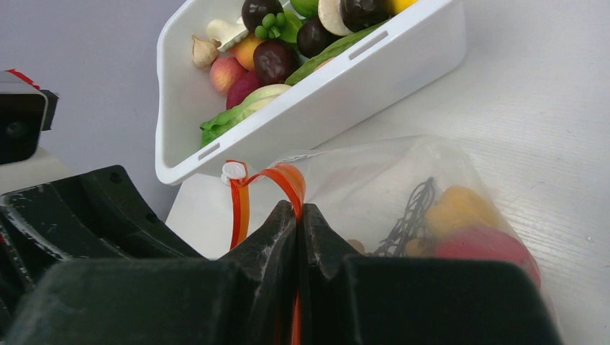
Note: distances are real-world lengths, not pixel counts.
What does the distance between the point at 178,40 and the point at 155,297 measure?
0.589 m

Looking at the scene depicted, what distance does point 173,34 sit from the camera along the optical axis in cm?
52.5

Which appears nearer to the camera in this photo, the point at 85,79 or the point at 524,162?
the point at 524,162

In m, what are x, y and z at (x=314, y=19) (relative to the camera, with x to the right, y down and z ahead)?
(0.017, -0.215, 0.438)

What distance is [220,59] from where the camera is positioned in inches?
21.38

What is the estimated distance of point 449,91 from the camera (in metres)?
0.363

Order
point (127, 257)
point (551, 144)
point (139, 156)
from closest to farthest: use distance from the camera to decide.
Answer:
point (127, 257) < point (551, 144) < point (139, 156)

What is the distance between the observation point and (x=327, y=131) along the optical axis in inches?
16.14

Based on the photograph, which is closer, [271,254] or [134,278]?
[134,278]

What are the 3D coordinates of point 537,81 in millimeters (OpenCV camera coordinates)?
(240, -92, 313)

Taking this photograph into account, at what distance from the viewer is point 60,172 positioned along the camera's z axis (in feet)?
0.582

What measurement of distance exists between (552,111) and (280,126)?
275mm

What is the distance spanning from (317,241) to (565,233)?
288 millimetres

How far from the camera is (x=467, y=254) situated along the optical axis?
28.4 centimetres

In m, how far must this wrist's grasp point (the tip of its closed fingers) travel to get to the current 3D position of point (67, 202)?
0.114

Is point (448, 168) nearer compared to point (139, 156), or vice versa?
point (448, 168)

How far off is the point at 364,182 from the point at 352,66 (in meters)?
0.164

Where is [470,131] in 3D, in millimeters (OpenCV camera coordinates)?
(184, -43, 338)

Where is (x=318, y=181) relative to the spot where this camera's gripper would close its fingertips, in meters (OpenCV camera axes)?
(0.024, -0.004, 0.280)

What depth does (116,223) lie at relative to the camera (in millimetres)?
163

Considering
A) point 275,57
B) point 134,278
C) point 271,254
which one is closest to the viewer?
point 134,278

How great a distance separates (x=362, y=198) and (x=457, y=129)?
0.135 metres

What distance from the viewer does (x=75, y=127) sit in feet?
1.706

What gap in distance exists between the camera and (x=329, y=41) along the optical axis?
0.438m

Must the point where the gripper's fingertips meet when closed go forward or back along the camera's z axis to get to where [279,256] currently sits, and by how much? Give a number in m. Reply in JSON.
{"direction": "back", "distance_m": 0.063}

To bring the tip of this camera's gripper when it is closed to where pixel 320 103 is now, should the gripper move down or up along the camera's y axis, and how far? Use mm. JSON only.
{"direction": "up", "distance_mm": 92}

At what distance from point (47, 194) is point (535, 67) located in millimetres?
419
